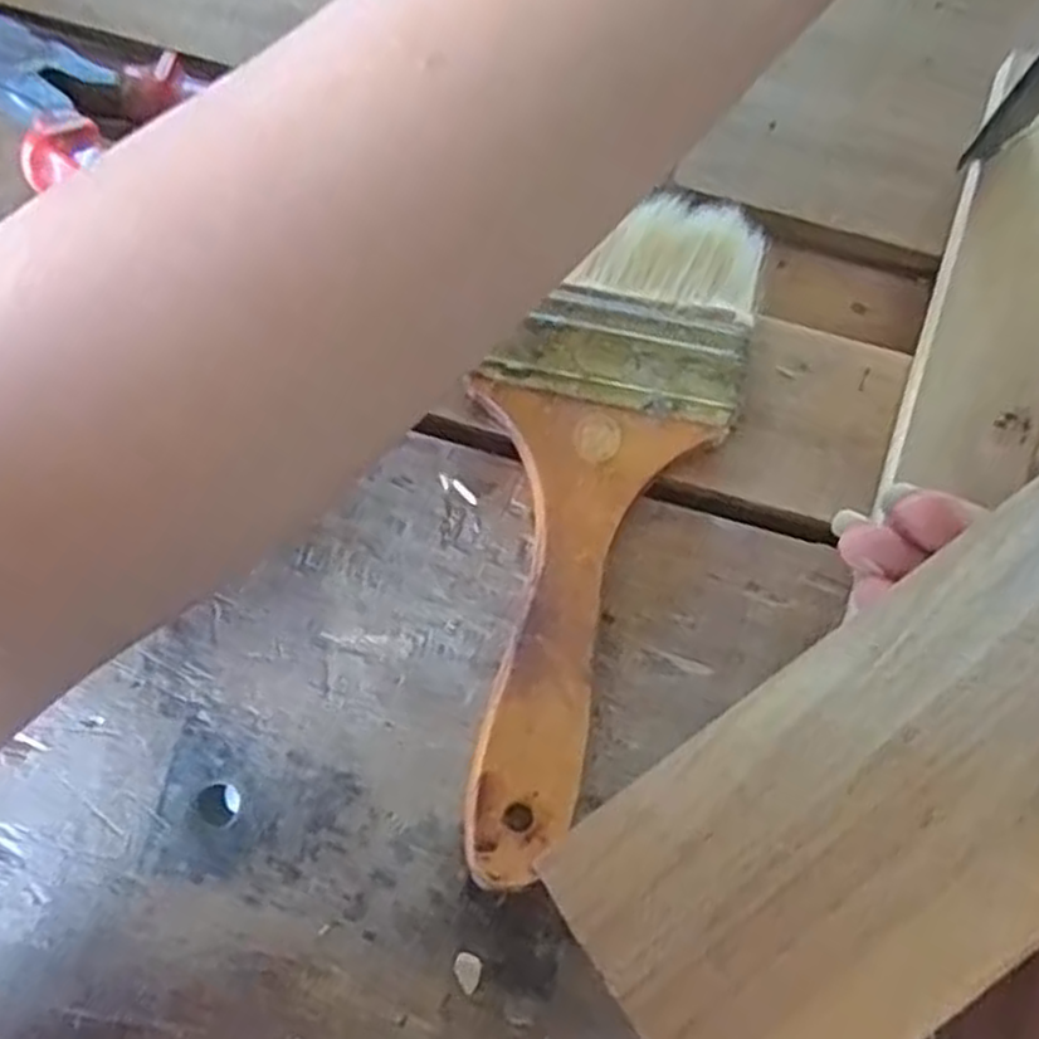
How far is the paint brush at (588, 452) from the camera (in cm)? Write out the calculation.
Edges: (736, 207), (468, 869)
True span parallel to the image plane ≈ 19.0 cm
Apparent span = √((736 - 468)² + (869 - 207)²) = 714 px
Focal length ≈ 960 px
Depth = focal length × true span / apparent span = 960 × 19.0 / 714 = 25.5 cm
